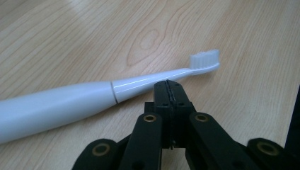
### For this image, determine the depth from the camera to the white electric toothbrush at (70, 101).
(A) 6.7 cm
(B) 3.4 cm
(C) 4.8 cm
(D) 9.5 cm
D

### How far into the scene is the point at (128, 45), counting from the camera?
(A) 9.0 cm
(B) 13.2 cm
B

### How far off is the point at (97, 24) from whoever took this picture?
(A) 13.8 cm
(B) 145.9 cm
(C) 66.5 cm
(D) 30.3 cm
A

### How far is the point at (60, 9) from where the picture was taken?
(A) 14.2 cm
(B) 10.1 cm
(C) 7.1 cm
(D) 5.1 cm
A

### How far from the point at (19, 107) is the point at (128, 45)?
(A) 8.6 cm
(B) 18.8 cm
A

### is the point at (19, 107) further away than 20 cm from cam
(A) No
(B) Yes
A

